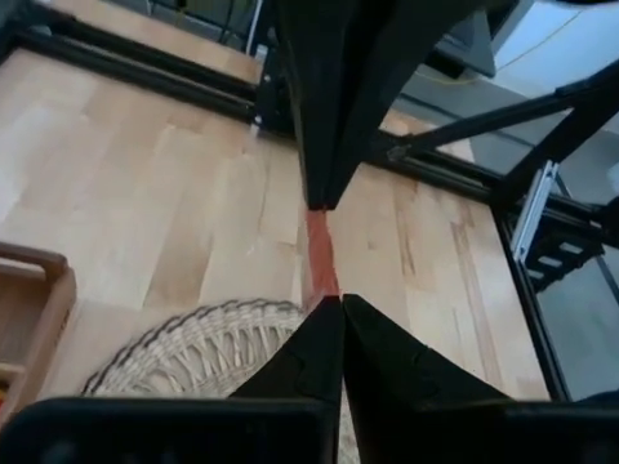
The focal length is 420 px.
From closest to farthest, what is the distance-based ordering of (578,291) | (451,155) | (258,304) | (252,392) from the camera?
(252,392) < (258,304) < (451,155) < (578,291)

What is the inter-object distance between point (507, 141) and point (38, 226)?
9.032 ft

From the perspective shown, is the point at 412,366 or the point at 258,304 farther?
the point at 258,304

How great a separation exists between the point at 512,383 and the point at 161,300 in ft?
1.31

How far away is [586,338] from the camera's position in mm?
1973

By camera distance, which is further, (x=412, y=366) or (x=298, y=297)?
(x=298, y=297)

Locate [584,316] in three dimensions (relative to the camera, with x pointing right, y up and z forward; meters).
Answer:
(1.357, -0.417, 2.066)

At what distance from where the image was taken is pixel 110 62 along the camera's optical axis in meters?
0.53

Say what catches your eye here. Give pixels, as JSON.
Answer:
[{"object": "red sachet", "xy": [324, 286]}, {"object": "thin red strip", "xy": [321, 258]}]

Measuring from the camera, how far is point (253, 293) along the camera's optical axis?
1.396 feet

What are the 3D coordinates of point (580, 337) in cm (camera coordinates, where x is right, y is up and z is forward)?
(127.3, -49.4, 196.4)

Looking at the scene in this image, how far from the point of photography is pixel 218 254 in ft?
1.43

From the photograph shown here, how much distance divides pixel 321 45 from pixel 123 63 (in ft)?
1.68

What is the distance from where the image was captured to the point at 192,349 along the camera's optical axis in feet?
1.20

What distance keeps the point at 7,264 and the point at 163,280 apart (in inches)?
4.96

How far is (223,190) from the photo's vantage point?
492 millimetres

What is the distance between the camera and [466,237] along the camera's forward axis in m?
0.61

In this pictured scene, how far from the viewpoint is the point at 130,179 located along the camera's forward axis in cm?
45.1
